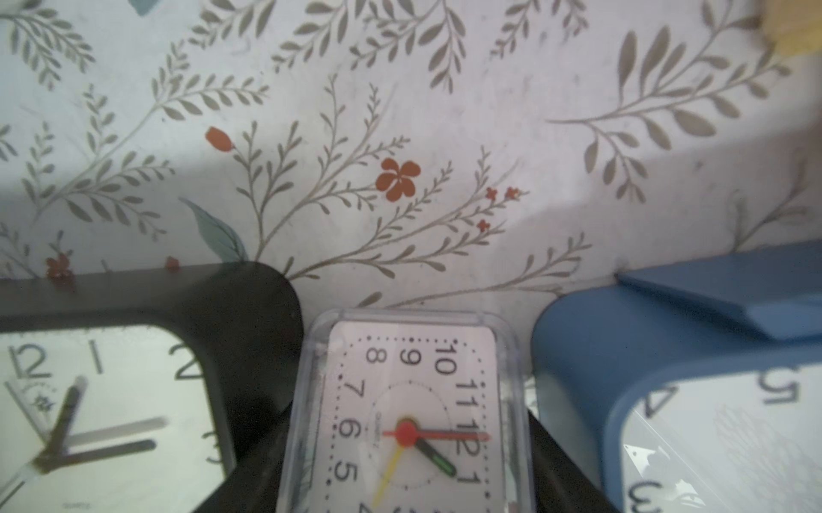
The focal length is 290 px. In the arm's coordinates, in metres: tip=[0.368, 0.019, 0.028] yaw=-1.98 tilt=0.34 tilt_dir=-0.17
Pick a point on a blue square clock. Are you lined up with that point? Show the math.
Blue square clock: pixel (668, 364)
Where the gripper would land: (412, 387)
Gap right in the picture ~ 0.058 m
Gap up in the picture ~ 0.032 m
Picture right, in the arm's axes = (cos(yaw), sin(yaw)) = (cos(-1.98), sin(-1.98)) = (-0.398, -0.917)
Picture up, in the arm's axes = (-sin(yaw), cos(yaw)) = (0.917, -0.398)
Move = gap right * picture right + gap up * picture up = 0.058 * (-0.398, -0.917) + 0.032 * (0.917, -0.398) = (0.006, -0.066) m
Target = tip + move = (0.368, 0.019) + (0.006, -0.066) = (0.374, -0.047) m
Distance to move = sqrt(0.006**2 + (-0.066)**2) = 0.066 m
Lined up (within 0.02 m)? 0.066 >= 0.02, so no
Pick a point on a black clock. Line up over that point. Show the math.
Black clock: pixel (111, 399)
Where the gripper would land: (412, 387)
Gap right in the picture ~ -0.088 m
Gap up in the picture ~ 0.010 m (measured parallel to the ground, though from here the point appears below the landing spot)
Picture right, in the arm's axes = (cos(yaw), sin(yaw)) = (cos(-1.98), sin(-1.98)) = (-0.398, -0.917)
Picture up, in the arm's axes = (-sin(yaw), cos(yaw)) = (0.917, -0.398)
Move = gap right * picture right + gap up * picture up = -0.088 * (-0.398, -0.917) + 0.010 * (0.917, -0.398) = (0.044, 0.077) m
Target = tip + move = (0.368, 0.019) + (0.044, 0.077) = (0.412, 0.096) m
Distance to move = sqrt(0.044**2 + 0.077**2) = 0.089 m
Lined up before the move (within 0.02 m)? 0.089 >= 0.02, so no
